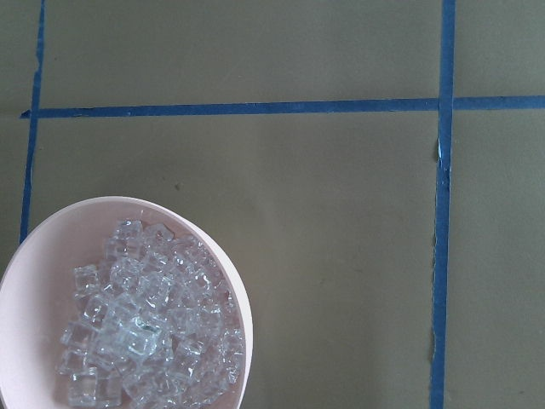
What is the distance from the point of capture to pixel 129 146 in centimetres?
39.0

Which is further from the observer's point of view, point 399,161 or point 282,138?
point 282,138

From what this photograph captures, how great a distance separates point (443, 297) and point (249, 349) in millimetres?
162

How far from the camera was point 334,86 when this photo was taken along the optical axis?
1.133ft

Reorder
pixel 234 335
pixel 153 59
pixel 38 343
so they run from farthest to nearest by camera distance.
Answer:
pixel 153 59
pixel 38 343
pixel 234 335

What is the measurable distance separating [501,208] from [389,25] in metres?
0.18

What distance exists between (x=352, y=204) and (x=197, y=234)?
141 mm

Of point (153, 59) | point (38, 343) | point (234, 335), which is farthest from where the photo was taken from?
point (153, 59)

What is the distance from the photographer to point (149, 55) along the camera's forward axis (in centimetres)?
39.0

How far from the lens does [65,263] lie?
0.34 metres

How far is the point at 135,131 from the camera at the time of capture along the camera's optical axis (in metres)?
0.39

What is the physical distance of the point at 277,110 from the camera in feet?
1.17

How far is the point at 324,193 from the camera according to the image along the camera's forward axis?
0.34 m

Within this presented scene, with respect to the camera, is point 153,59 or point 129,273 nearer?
point 129,273

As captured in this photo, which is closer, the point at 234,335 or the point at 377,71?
the point at 234,335

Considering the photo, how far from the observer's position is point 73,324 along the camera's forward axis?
0.34 meters

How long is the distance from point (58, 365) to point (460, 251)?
1.142ft

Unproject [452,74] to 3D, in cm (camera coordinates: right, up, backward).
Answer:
(14.7, 10.6, -32.3)

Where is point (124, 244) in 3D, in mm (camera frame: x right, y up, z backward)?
(-125, -34, -331)

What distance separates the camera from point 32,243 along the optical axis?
0.30 metres

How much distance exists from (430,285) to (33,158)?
1.341ft

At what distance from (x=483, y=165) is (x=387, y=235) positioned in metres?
0.09

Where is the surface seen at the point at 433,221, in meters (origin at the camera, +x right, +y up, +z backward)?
(0.130, -0.015, -0.320)
